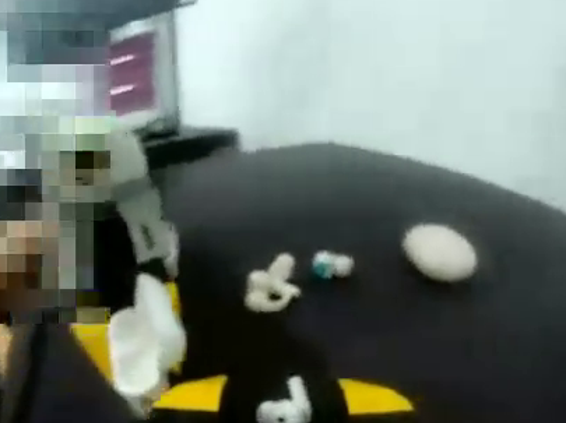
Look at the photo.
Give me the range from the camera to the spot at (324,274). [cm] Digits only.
20.4
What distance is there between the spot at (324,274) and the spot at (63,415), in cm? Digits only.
19.1
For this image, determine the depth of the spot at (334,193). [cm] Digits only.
38.8
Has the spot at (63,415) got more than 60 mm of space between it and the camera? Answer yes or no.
Yes
